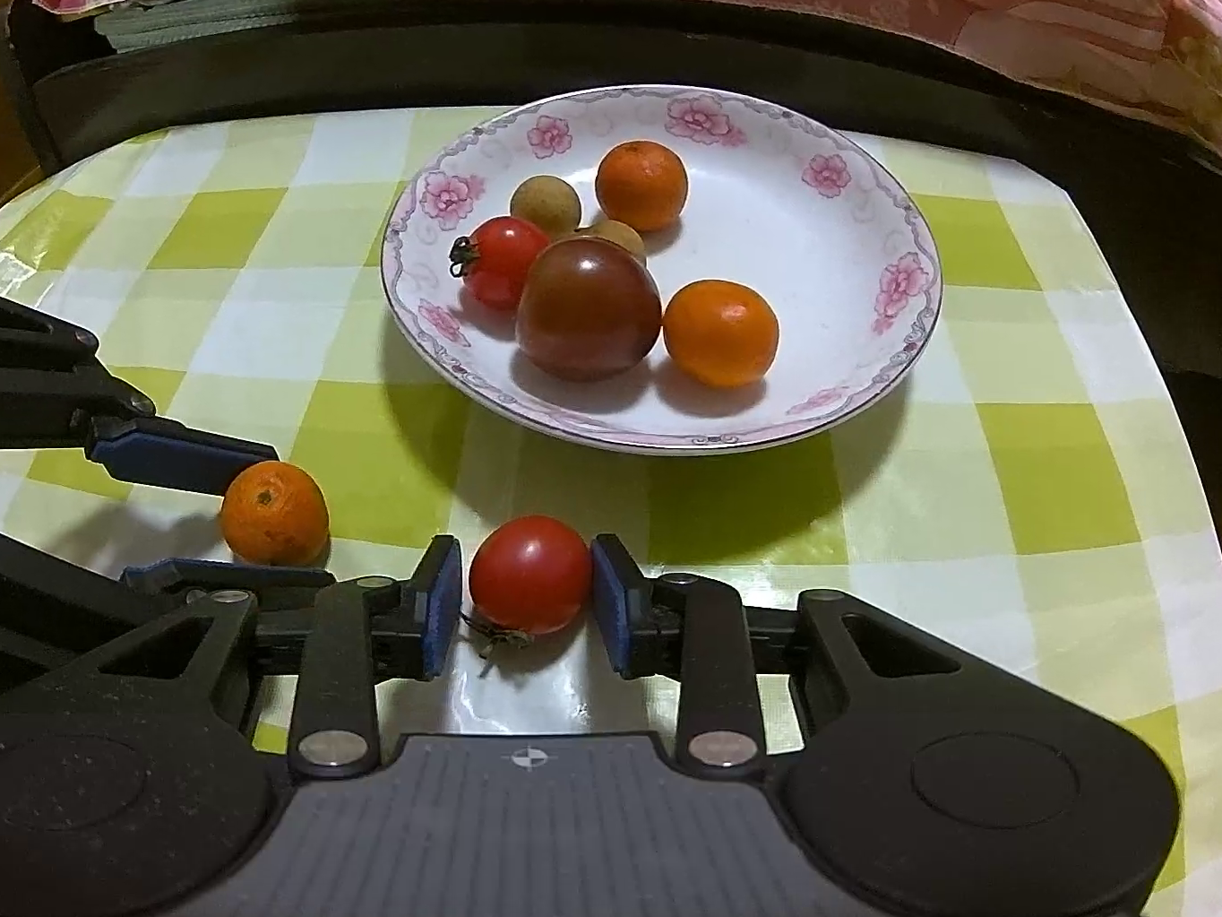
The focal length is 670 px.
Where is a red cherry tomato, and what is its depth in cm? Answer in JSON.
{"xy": [531, 571], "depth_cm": 13.7}
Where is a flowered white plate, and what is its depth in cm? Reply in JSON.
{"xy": [790, 211], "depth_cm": 23.7}
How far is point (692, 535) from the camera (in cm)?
17.3
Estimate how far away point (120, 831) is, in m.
0.036
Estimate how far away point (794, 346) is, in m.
0.199
